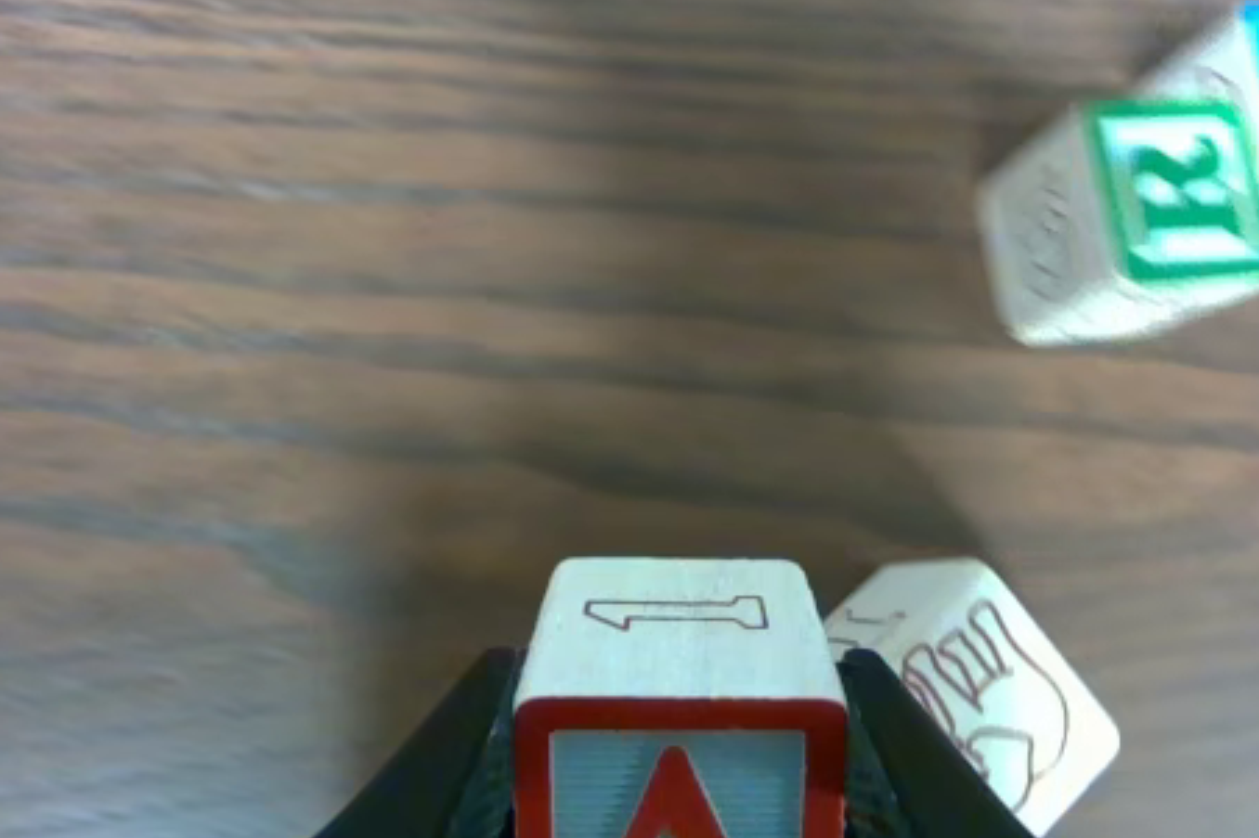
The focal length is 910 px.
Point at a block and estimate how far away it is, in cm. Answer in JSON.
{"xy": [681, 697], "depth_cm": 7.9}
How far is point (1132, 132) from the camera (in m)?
0.136
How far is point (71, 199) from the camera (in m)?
0.131
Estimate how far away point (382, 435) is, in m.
0.132
